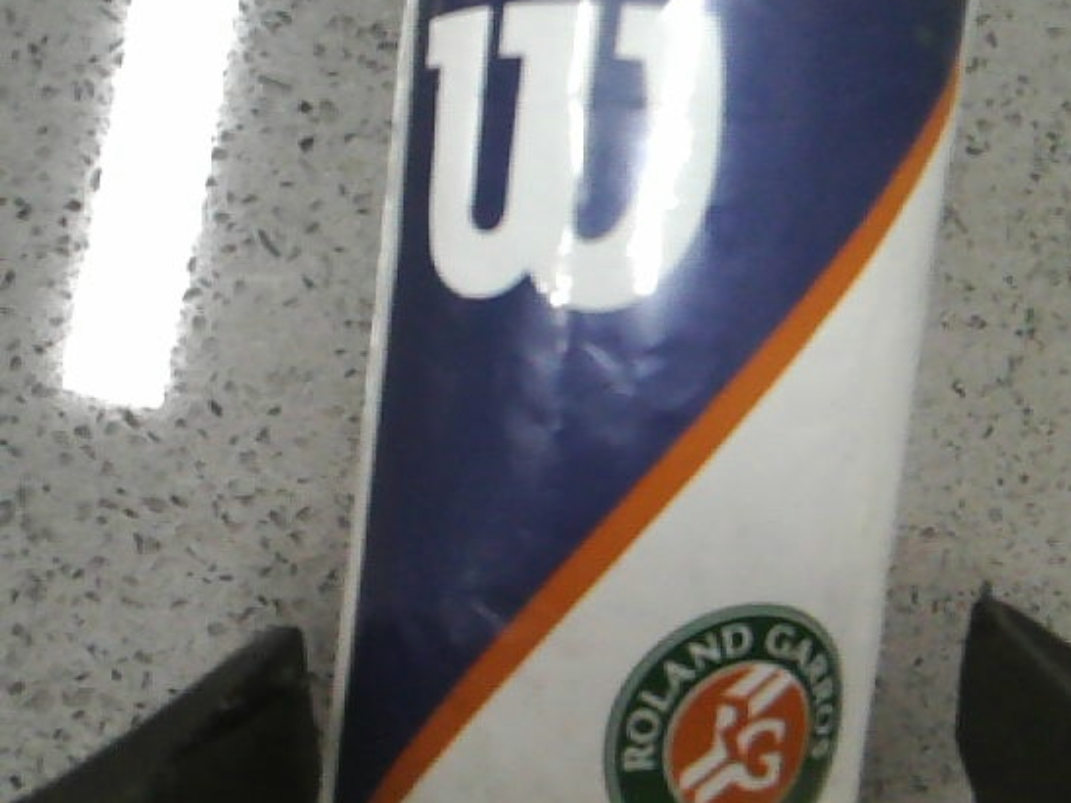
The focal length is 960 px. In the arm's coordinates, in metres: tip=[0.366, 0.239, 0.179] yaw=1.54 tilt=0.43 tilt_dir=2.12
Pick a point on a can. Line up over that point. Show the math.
Can: at (668, 181)
Spot straight below the gripper: (645, 686)
Gap right in the picture ≈ -0.007 m (measured in the arm's xy plane; from this camera angle, the point appears right of the landing spot)
Gap up in the picture ≈ 0.057 m
Picture right, in the arm's axes = (cos(yaw), sin(yaw)) = (cos(1.54), sin(1.54)) = (0.031, 1.000)
Picture up, in the arm's axes = (-sin(yaw), cos(yaw)) = (-1.000, 0.031)
Move = gap right × picture right + gap up × picture up = -0.007 × (0.031, 1.000) + 0.057 × (-1.000, 0.031) = (-0.057, -0.005) m
New position = tip + move = (0.366, 0.239) + (-0.057, -0.005) = (0.309, 0.234) m
Distance to move = √((-0.057)² + (-0.005)²) = 0.057 m
Lined up already (within 0.02 m)? 0.057 ≥ 0.02, so no
